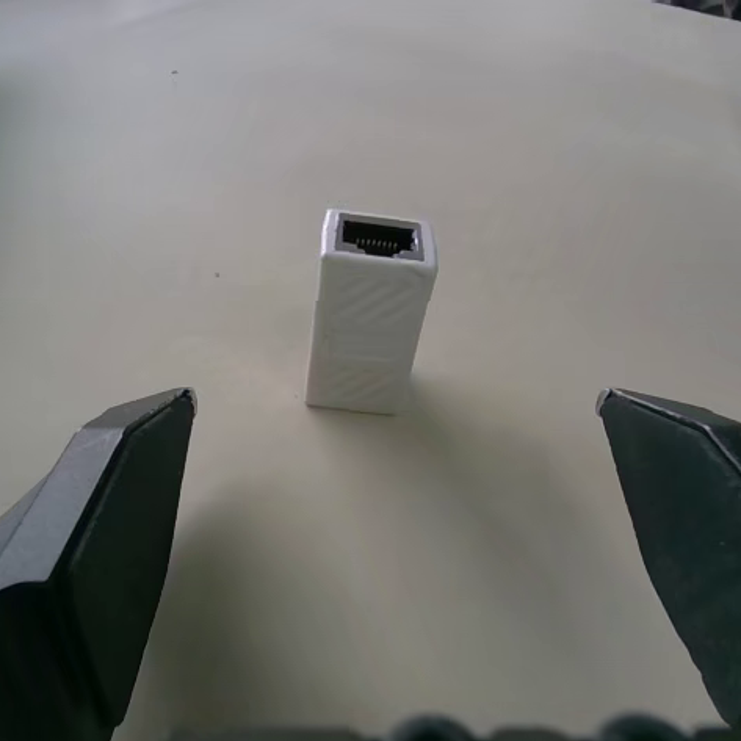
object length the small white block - 3.9 cm
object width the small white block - 1.9 cm
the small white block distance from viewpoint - 10.3 cm
